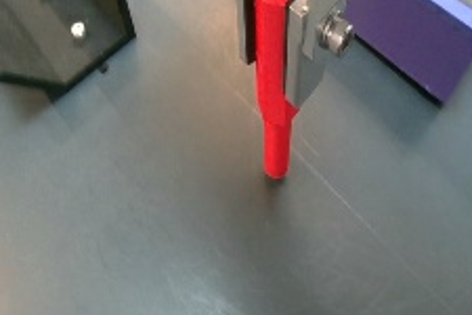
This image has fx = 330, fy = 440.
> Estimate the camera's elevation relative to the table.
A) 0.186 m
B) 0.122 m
A)
